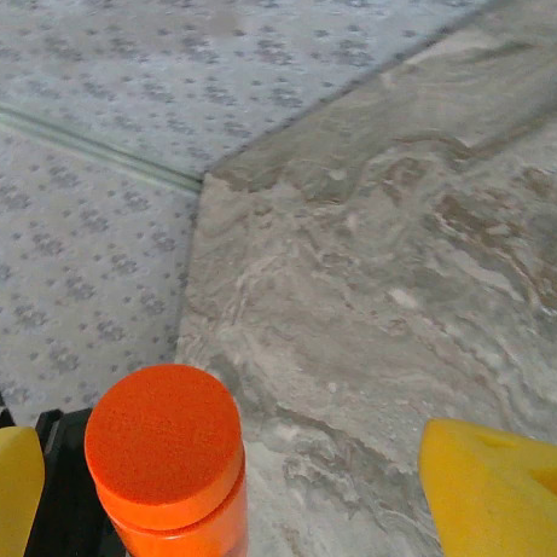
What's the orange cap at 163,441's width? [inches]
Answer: I'd say 1.9 in.
